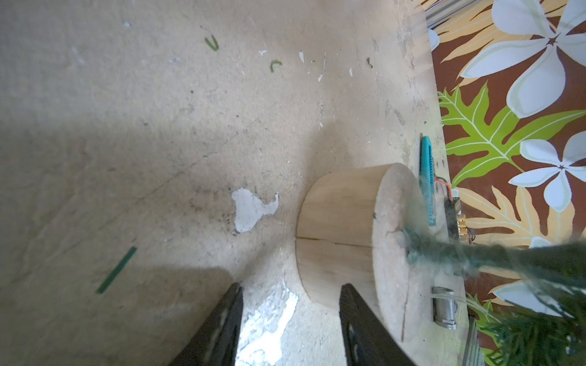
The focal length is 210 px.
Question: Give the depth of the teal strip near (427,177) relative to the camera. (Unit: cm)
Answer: 31.5

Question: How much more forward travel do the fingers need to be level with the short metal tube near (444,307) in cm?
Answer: 12.3

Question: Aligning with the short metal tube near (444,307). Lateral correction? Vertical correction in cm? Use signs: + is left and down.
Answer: [-21.8, +19.6]

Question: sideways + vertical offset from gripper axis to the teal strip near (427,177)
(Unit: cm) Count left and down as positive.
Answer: [-20.8, +4.9]

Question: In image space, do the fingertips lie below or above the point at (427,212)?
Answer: below

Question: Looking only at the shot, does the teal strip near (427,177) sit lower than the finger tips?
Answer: no

